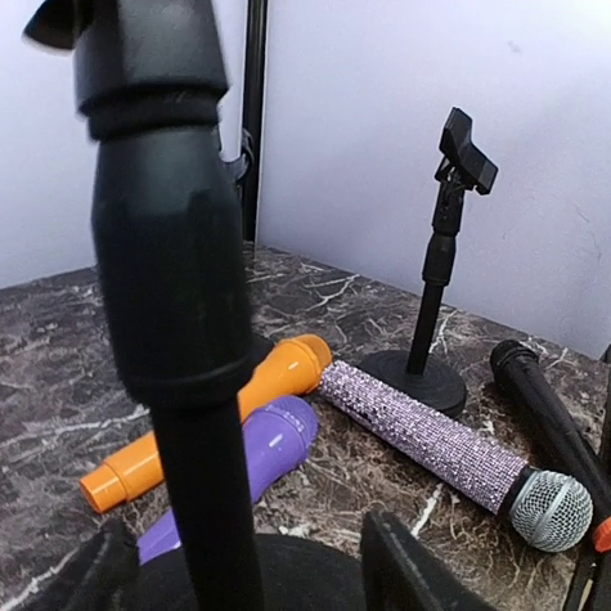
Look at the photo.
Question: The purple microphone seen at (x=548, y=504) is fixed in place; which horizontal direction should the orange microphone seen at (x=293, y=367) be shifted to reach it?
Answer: Right.

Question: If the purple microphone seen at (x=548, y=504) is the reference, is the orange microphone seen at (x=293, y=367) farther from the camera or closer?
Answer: Farther.

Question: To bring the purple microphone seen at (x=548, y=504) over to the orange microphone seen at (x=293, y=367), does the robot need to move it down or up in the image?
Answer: Up.

